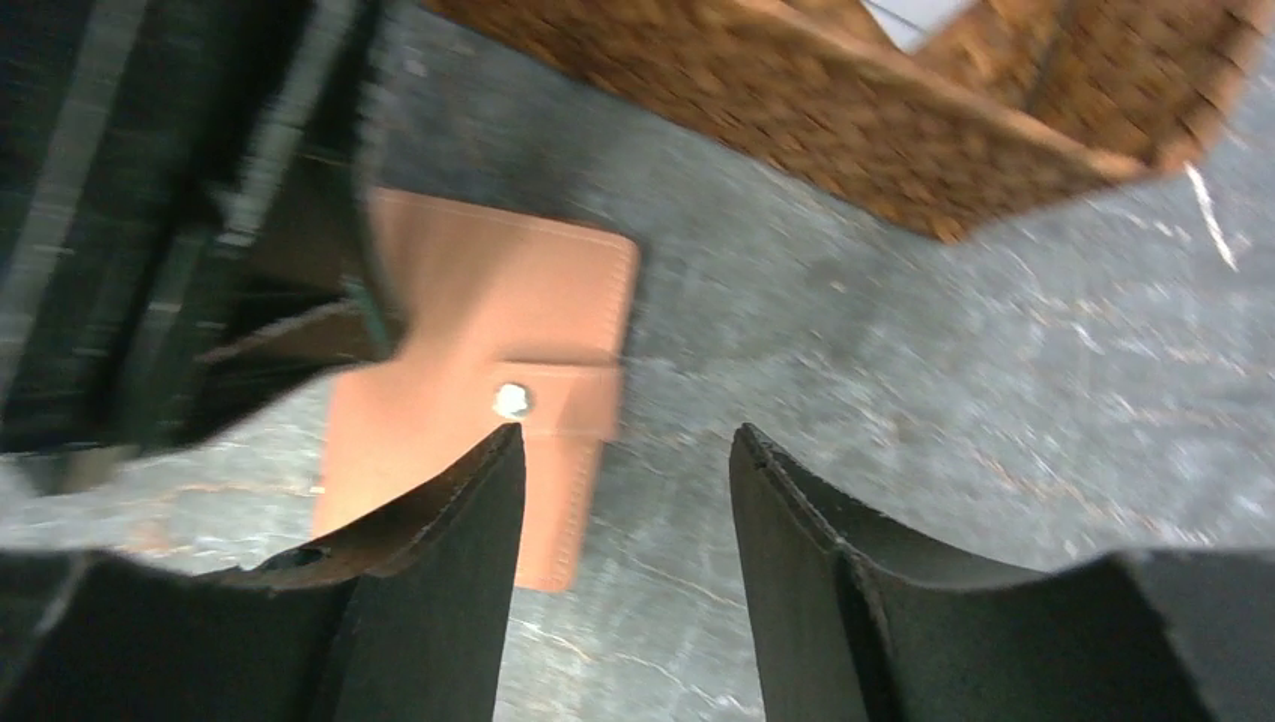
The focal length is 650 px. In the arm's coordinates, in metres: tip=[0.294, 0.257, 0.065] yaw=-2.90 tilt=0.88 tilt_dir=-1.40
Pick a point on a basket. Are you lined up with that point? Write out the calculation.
Basket: at (1060, 98)
Going straight down, the gripper lands at: (618, 420)
Offset right in the picture ≈ 0.133 m
Offset up in the picture ≈ 0.095 m
Picture right, in the arm's axes = (cos(yaw), sin(yaw)) = (cos(-2.90), sin(-2.90)) = (-0.971, -0.239)
Picture up, in the arm's axes = (-sin(yaw), cos(yaw)) = (0.239, -0.971)
Move = offset right · picture right + offset up · picture up = 0.133 · (-0.971, -0.239) + 0.095 · (0.239, -0.971) = (-0.106, -0.124) m
Target = tip + move = (0.294, 0.257) + (-0.106, -0.124) = (0.188, 0.133) m
Distance to move = √((-0.106)² + (-0.124)²) = 0.163 m
Lined up (within 0.02 m)? 0.163 ≥ 0.02, so no
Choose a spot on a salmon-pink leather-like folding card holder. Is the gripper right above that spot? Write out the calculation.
Salmon-pink leather-like folding card holder: at (511, 282)
Going straight down, the gripper lands at: (618, 420)
Offset right in the picture ≈ -0.029 m
Offset up in the picture ≈ 0.039 m
Picture right, in the arm's axes = (cos(yaw), sin(yaw)) = (cos(-2.90), sin(-2.90)) = (-0.971, -0.239)
Picture up, in the arm's axes = (-sin(yaw), cos(yaw)) = (0.239, -0.971)
Move = offset right · picture right + offset up · picture up = -0.029 · (-0.971, -0.239) + 0.039 · (0.239, -0.971) = (0.037, -0.031) m
Target = tip + move = (0.294, 0.257) + (0.037, -0.031) = (0.331, 0.226) m
Distance to move = √(0.037² + (-0.031)²) = 0.048 m
Lined up (within 0.02 m)? 0.048 ≥ 0.02, so no
